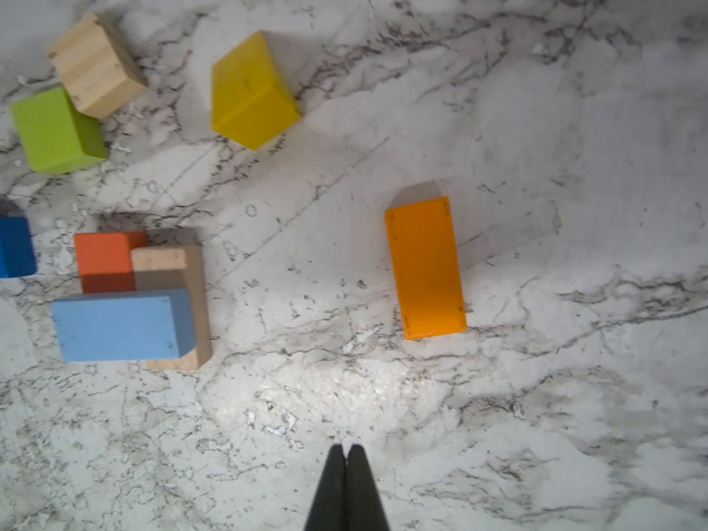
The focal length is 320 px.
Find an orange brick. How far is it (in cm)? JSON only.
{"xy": [421, 238], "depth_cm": 14.4}
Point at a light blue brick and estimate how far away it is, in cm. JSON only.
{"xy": [138, 325], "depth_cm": 14.8}
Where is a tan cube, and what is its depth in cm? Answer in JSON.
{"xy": [102, 79], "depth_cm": 14.7}
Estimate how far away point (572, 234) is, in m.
0.150
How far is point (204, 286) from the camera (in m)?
0.173
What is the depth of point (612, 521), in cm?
17.1
